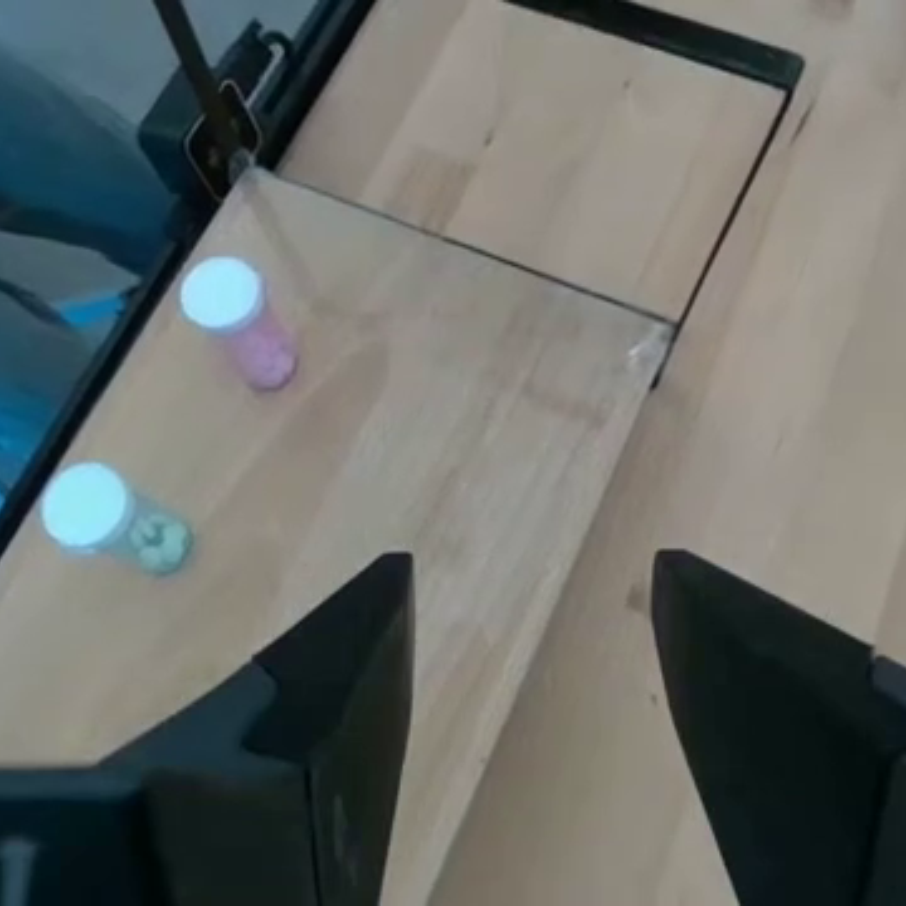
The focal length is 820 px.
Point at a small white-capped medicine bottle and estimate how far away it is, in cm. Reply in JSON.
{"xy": [101, 519], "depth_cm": 24.6}
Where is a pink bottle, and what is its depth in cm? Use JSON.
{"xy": [225, 293], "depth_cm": 26.7}
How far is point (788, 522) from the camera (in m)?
0.337
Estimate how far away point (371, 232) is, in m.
0.343
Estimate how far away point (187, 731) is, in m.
0.062
